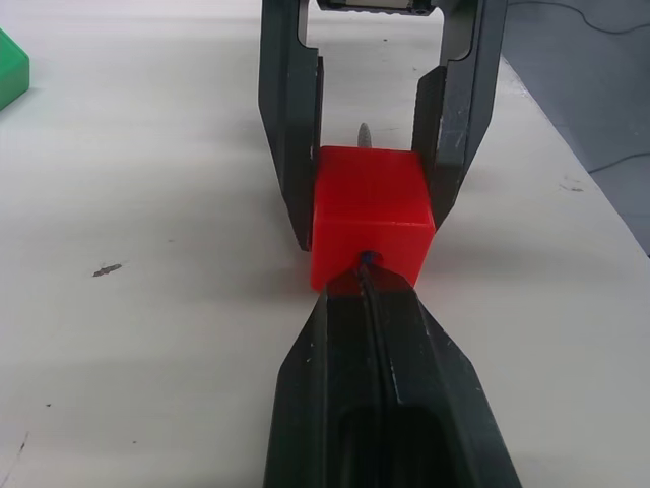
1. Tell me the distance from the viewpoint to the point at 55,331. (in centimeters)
I'd estimate 10.2 cm.
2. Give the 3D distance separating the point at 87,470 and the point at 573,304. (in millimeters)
127 mm or so.
